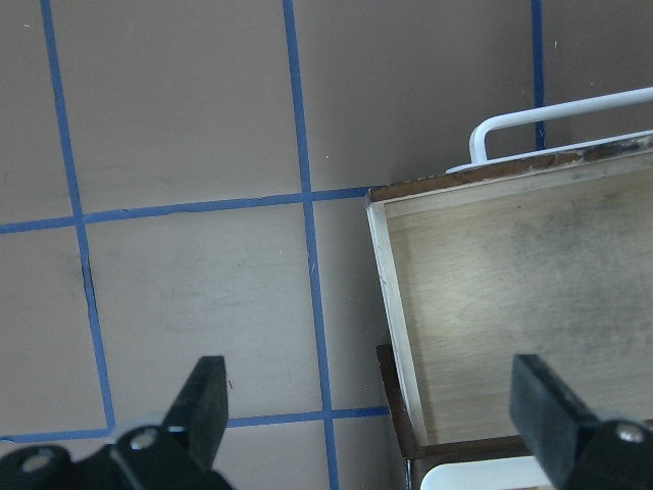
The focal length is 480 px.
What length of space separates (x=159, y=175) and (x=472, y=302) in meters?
0.330

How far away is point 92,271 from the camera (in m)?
0.501

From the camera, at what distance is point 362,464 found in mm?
523

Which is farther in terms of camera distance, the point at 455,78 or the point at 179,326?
the point at 179,326

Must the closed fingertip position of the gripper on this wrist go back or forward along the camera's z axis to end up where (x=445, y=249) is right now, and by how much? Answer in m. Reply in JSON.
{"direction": "forward", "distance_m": 0.218}

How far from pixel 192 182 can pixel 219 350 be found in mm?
180

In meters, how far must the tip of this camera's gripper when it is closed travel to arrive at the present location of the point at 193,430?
0.065

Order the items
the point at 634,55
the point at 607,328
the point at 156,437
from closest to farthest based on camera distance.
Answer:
the point at 156,437 → the point at 607,328 → the point at 634,55

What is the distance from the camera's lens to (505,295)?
1.233ft

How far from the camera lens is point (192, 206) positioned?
1.614 feet

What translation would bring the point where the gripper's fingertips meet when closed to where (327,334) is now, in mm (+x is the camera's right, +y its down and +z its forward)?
(-20, 57, 347)

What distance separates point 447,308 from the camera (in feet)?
1.238

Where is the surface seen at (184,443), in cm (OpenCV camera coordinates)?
(-3.4, 4.5, 10.8)

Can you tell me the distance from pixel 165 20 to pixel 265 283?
279 millimetres

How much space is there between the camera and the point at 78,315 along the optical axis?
0.507 meters

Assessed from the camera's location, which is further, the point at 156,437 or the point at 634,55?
the point at 634,55

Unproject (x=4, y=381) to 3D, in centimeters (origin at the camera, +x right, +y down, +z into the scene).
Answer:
(-36.0, 15.0, 51.7)

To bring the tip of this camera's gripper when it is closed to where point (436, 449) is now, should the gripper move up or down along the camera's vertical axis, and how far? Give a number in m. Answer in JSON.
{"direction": "down", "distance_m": 0.094}

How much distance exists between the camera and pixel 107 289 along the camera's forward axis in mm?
503

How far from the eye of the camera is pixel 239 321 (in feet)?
1.660

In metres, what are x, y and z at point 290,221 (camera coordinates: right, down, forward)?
(-0.046, -0.023, 0.492)

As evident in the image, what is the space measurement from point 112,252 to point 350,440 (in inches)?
12.74

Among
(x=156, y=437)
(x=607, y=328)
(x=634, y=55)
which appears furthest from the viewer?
(x=634, y=55)

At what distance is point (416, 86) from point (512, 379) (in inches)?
15.24

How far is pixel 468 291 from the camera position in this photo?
0.377 meters

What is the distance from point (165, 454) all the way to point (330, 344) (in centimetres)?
42.1

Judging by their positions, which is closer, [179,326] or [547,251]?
[547,251]
